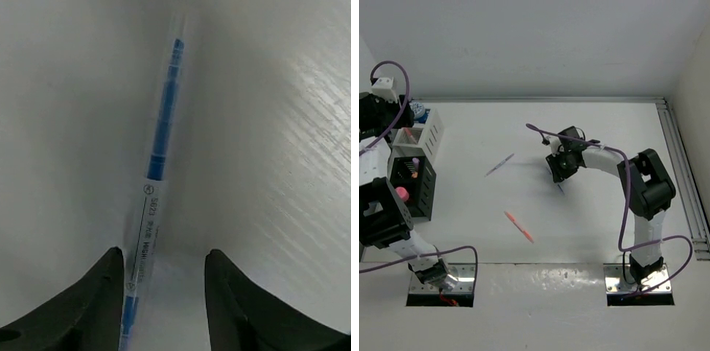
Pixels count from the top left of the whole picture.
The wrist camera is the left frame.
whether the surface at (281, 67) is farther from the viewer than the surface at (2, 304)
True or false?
False
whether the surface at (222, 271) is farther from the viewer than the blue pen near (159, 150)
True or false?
False
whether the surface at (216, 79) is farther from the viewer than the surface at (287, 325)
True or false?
True
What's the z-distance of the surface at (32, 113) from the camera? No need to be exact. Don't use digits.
Fifteen centimetres
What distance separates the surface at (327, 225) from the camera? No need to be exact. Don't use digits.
Fourteen centimetres
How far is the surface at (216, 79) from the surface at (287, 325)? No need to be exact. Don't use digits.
Eight centimetres
